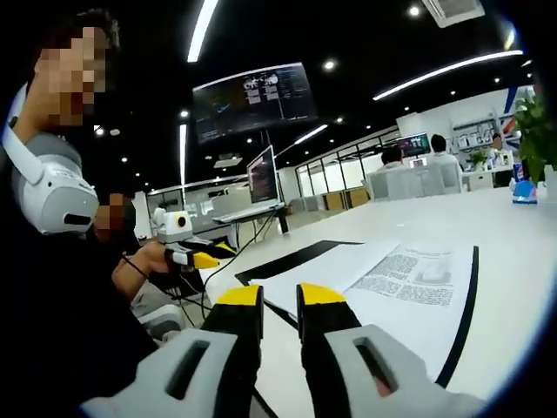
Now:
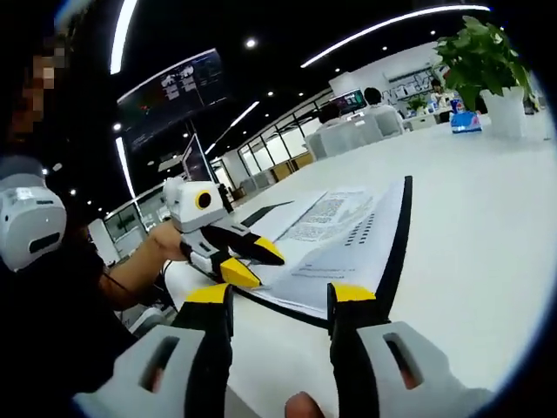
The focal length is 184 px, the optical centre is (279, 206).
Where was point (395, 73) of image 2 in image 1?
[460, 121]
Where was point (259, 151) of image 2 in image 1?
[316, 175]
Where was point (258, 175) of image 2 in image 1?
[310, 198]
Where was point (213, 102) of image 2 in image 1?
[294, 117]
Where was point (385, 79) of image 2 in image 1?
[450, 126]
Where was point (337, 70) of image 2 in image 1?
[406, 108]
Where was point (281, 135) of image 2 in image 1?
[341, 163]
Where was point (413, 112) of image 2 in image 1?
[473, 167]
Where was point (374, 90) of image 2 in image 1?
[441, 138]
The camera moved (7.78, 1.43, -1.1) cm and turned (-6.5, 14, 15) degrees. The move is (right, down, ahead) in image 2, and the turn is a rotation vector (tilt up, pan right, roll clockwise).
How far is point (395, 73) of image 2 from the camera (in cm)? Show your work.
Same point in image 1: (460, 121)
Lens distortion: too large to triangulate
Depth: about 302.1 cm
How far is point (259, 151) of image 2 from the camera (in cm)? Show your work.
Same point in image 1: (316, 175)
Lens distortion: small
Corrected for the turn = (316, 175) rotated by (6.5, -14, -15) degrees = (259, 151)
Shift in x = 259 - 259 = 0 px, too small to triangulate
Depth: about 551.8 cm
